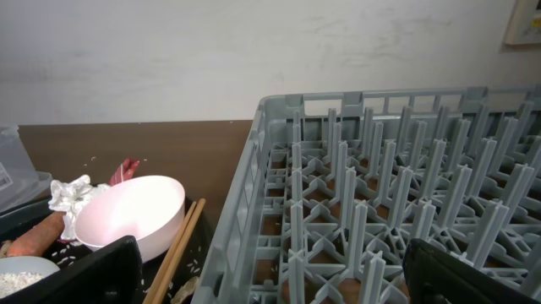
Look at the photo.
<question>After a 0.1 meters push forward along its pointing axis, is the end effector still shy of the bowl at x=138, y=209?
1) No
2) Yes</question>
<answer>2</answer>
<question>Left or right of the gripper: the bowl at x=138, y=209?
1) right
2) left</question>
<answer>2</answer>
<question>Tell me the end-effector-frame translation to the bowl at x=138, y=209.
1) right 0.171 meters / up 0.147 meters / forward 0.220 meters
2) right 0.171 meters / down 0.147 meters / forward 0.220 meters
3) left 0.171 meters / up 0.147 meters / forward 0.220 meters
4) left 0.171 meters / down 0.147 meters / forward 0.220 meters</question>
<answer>4</answer>
